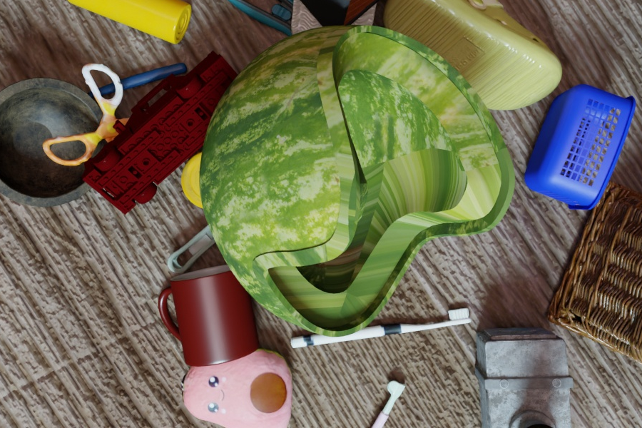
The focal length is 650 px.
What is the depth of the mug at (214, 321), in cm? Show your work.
Edges: (197, 270), (218, 363)
Actual size ≈ 9.5 cm
Size in the image = √((218 − 197)² + (363 − 270)²) = 95 px
Depth = focal length × actual size ÷ size in the image = 650 × 9.5 ÷ 95 = 65.0 cm
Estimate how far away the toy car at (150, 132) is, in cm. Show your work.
Edges: (101, 195), (231, 66)
Actual size ≈ 17.7 cm
Size in the image = √((231 − 101)² + (195 − 66)²) = 183 px
Depth = focal length × actual size ÷ size in the image = 650 × 17.7 ÷ 183 = 62.9 cm
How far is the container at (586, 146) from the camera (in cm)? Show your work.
Edges: (598, 88), (557, 200)
Actual size ≈ 11.6 cm
Size in the image = √((598 − 557)² + (200 − 88)²) = 119 px
Depth = focal length × actual size ÷ size in the image = 650 × 11.6 ÷ 119 = 63.4 cm
